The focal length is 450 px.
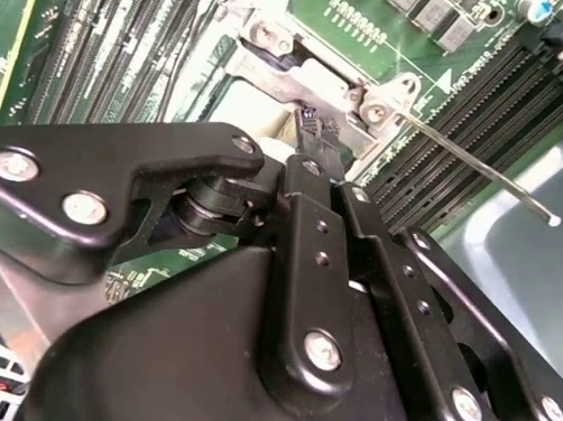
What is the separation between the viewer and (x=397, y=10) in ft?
0.46

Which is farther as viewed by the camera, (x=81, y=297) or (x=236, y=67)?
(x=236, y=67)

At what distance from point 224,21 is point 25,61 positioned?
0.193 feet

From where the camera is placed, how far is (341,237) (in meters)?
0.10

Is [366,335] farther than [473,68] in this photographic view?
No

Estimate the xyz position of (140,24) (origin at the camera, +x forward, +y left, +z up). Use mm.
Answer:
(140, 44, 58)

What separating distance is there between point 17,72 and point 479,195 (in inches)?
6.64

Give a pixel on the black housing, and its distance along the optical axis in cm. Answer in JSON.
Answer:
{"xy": [211, 414], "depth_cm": 5.8}

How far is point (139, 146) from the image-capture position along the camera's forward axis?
9.4 centimetres

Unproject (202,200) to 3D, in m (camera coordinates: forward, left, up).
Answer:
(0.114, 0.020, 0.002)

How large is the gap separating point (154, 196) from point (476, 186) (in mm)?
133

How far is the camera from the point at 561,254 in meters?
0.15

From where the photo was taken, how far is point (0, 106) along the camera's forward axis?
124 mm

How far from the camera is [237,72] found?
0.14m

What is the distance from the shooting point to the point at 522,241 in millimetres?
169

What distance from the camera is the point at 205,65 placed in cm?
14.9

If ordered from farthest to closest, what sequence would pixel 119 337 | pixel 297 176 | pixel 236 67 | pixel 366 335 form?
pixel 236 67
pixel 297 176
pixel 366 335
pixel 119 337

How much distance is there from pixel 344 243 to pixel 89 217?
5.4cm
